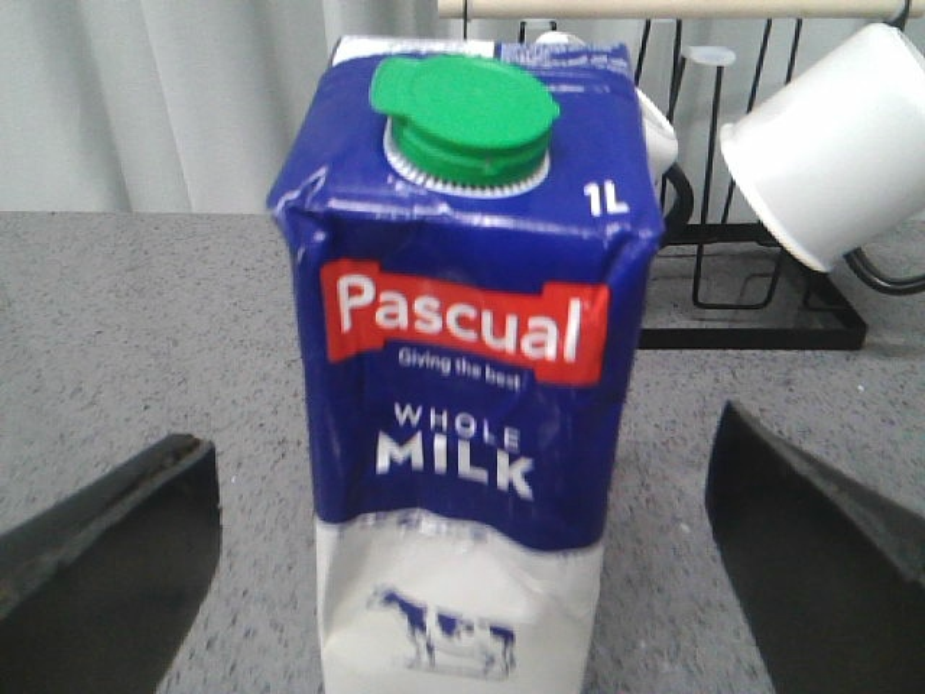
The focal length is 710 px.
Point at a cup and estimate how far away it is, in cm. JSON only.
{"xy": [827, 158], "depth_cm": 33.4}
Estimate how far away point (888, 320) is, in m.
0.44
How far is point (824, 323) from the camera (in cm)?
42.2
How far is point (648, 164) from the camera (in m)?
0.14
